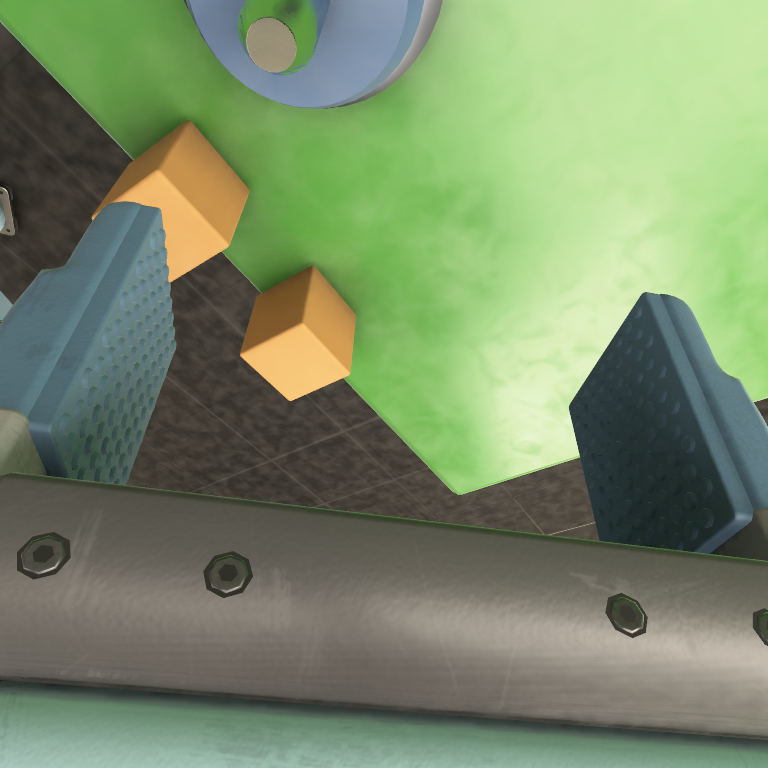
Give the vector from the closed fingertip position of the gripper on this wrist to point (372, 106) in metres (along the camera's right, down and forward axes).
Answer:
(-0.008, -0.133, 0.187)

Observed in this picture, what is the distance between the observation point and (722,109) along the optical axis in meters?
0.31

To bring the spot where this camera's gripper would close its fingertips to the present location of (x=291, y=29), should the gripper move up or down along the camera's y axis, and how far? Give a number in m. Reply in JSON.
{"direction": "up", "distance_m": 0.097}

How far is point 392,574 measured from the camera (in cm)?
6.4

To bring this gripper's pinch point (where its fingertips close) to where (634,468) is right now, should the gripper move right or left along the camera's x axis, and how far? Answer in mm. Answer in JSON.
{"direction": "right", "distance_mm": 45}

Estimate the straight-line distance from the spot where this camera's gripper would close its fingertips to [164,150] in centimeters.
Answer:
23.2

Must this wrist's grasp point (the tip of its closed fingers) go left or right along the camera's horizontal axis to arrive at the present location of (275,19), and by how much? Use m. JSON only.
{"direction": "left", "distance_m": 0.036}

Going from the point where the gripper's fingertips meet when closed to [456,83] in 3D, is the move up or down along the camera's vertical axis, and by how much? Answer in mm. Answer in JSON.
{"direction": "up", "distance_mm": 140}

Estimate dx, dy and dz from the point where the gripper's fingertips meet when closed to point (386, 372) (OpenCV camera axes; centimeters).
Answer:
(-0.1, 0.5, 32.9)

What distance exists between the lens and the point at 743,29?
0.29m

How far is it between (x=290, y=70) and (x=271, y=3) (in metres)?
0.02

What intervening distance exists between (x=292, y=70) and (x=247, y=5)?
0.02m

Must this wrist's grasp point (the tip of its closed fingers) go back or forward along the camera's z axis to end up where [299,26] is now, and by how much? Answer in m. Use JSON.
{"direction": "forward", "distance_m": 0.059}

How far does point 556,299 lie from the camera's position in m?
0.41

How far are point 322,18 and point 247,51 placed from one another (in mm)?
37

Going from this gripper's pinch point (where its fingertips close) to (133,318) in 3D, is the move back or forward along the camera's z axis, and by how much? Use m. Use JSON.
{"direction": "back", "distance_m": 0.027}

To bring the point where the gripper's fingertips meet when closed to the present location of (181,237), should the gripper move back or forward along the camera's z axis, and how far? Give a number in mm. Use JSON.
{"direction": "forward", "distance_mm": 179}

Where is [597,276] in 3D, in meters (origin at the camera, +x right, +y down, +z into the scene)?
(0.138, -0.070, 0.390)

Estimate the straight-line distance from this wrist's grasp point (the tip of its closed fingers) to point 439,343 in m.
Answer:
0.31

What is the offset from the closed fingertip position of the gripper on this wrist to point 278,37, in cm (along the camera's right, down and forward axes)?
(-3.5, -9.5, 5.8)
